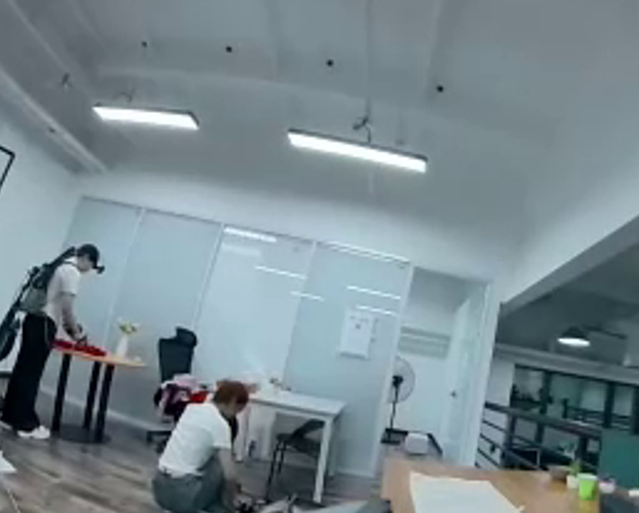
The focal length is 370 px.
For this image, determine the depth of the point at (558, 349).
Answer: Approximately 4.62 m.
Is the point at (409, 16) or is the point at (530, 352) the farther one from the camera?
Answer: The point at (530, 352).
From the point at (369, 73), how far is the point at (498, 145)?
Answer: Approximately 1.46 m.
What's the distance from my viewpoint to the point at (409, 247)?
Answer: Approximately 4.24 m.
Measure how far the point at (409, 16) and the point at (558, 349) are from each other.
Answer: Approximately 4.74 m.
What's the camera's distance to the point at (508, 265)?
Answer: Approximately 3.95 m.
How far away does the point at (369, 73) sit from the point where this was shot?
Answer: Approximately 3.61 m.
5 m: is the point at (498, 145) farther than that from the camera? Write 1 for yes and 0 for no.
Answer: 0
